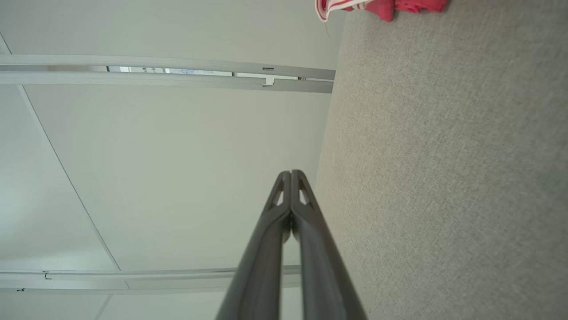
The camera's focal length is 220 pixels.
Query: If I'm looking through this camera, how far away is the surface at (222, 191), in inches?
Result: 36.4 inches
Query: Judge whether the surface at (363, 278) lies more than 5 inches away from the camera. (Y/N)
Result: Y
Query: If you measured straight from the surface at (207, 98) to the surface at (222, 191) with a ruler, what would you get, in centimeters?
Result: 39.4 centimeters
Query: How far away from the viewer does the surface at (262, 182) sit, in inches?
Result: 35.9 inches
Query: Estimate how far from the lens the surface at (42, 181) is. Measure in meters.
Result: 0.824 meters
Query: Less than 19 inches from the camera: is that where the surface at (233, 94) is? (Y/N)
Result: N
